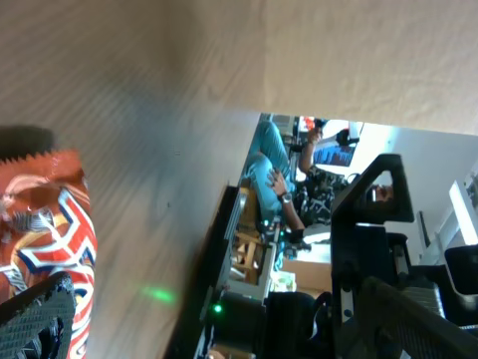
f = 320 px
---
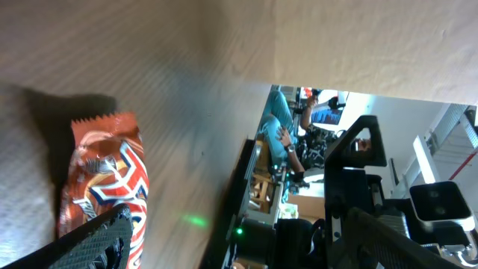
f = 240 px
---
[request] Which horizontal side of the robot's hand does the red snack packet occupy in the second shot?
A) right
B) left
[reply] B)
